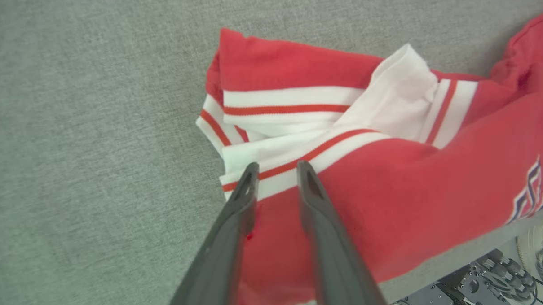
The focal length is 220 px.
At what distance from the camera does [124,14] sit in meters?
0.11

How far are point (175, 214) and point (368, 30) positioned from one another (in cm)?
15.8

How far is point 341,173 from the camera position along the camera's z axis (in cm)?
10.1

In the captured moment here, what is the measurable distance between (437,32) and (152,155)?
195 mm

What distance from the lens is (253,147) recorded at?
0.370 feet

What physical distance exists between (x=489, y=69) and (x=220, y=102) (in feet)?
0.63

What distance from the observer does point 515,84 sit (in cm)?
11.8

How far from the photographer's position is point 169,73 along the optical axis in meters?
0.12

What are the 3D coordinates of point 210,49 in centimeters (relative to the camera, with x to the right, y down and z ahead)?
(-3.3, -5.6, 12.0)

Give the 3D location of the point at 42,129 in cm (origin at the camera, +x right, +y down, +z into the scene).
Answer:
(-11.6, -1.2, 10.7)

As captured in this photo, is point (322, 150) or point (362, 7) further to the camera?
point (362, 7)

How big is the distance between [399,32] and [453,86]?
0.158 feet

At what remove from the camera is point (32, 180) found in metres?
0.11

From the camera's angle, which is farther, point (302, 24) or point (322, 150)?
point (302, 24)

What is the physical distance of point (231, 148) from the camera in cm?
11.4

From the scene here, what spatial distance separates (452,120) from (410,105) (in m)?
0.03

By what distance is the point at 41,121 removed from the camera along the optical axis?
0.11 metres

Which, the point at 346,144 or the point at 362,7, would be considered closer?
the point at 346,144

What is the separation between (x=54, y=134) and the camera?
0.11 m

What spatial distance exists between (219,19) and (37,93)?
0.10 meters

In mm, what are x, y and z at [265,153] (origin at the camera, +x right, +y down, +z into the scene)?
(-3, 0, 113)
